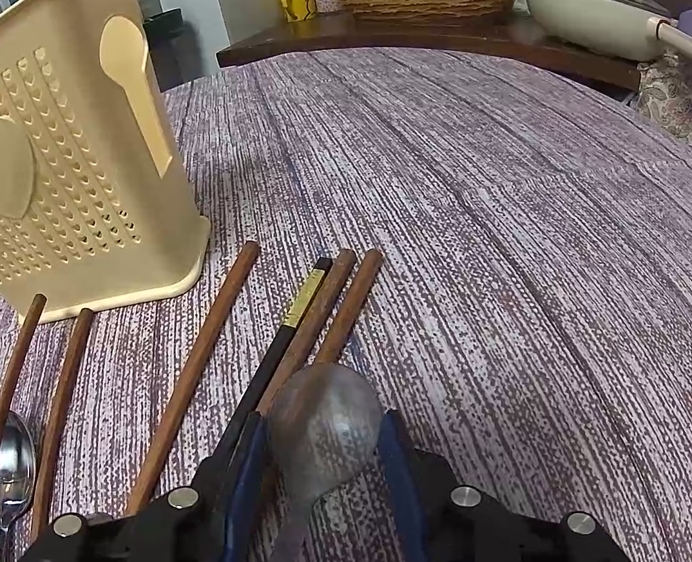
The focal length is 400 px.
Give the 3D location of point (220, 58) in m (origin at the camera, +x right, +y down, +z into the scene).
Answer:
(-0.250, -0.468, 0.702)

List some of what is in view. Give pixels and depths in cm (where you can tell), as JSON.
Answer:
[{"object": "purple striped cloth", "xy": [515, 226], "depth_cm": 19.1}, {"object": "cream perforated utensil holder", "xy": [58, 176], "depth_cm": 12.5}, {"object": "pan", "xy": [598, 13]}]

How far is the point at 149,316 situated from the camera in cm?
17.5

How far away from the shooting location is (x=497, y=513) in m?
0.066

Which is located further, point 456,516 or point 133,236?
point 133,236

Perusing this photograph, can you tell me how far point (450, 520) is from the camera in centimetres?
6.8

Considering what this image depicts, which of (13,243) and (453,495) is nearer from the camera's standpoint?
(453,495)

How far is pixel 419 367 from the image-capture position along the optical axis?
141 mm

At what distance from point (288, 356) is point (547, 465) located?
0.330ft

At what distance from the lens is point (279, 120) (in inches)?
12.55

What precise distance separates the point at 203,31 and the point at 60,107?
0.811 metres

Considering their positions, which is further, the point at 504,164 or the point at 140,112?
the point at 504,164

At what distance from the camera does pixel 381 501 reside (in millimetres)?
108

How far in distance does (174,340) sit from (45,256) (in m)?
0.082

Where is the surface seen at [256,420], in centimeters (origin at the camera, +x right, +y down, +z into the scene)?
(-2.5, 3.9, 10.4)

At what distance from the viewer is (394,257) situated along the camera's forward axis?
183 mm

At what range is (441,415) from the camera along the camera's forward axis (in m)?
0.127

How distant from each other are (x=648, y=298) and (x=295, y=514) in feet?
0.589
